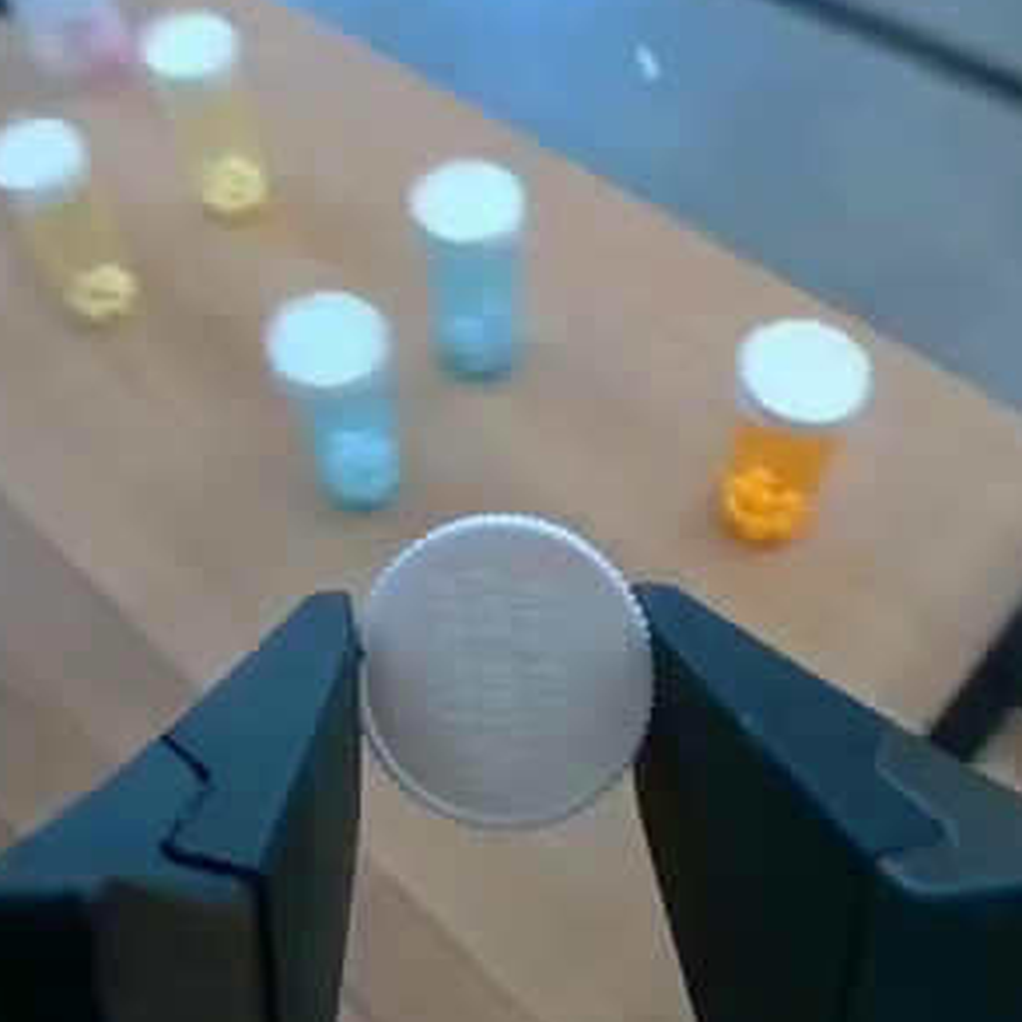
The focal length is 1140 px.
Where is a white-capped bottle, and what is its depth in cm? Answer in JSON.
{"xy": [502, 670], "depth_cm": 9.8}
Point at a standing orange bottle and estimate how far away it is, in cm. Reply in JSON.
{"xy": [789, 435], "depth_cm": 24.1}
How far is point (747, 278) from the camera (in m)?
0.334
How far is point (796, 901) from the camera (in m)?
0.068
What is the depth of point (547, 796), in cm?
9.6
